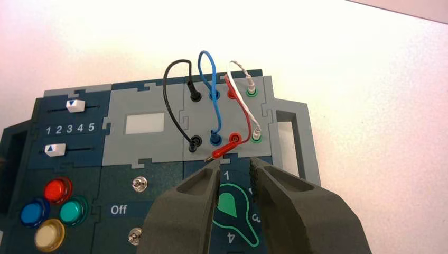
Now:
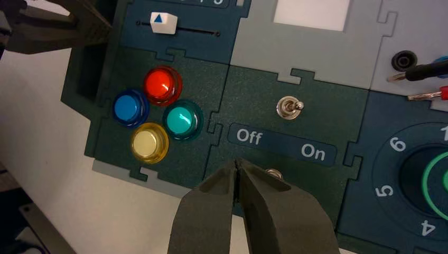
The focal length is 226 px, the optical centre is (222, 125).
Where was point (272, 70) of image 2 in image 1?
[128, 163]
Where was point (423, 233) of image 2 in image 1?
[230, 241]
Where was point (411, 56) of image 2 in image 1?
[198, 138]
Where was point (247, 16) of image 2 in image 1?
[109, 134]
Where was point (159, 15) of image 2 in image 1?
[50, 146]
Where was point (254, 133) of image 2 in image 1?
[122, 206]
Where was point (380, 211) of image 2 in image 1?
hidden
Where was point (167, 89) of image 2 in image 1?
[61, 191]
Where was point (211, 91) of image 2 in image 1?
[91, 186]
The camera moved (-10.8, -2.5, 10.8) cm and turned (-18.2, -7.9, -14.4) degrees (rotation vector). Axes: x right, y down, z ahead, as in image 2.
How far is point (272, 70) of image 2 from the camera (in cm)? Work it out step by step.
Match in image 1: (128, 163)
Lens distortion: small
Corrected for the turn = (128, 163) rotated by (18.2, 7.9, 14.4) degrees = (164, 71)
Shift in x = 164 - 272 = -108 px
Pixels from centre = 164 - 222 = -58 px
Depth = (focal length × move right - pixels from centre × move ahead) / shift = (226 × (-10.8) - (-58) × 10.8) / (-108) = (-2440.8 - (-626.4)) / (-108) = -1814.4 / (-108) = 16.8 cm
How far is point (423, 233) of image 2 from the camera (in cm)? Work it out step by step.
Match in image 1: (230, 241)
Lens distortion: small
Corrected for the turn = (230, 241) rotated by (18.2, 7.9, 14.4) degrees = (241, 164)
Shift in x = 241 - 423 = -182 px
Pixels from centre = 241 - 222 = 19 px
Depth = (focal length × move right - pixels from centre × move ahead) / shift = (226 × (-10.8) - 19 × 10.8) / (-182) = (-2440.8 - 205.2) / (-182) = -2646 / (-182) = 14.5 cm
